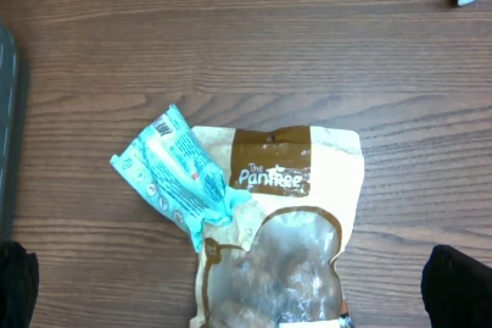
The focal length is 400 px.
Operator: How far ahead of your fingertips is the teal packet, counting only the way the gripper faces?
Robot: About 215 mm.
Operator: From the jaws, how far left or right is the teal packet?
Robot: Left: 45 mm.
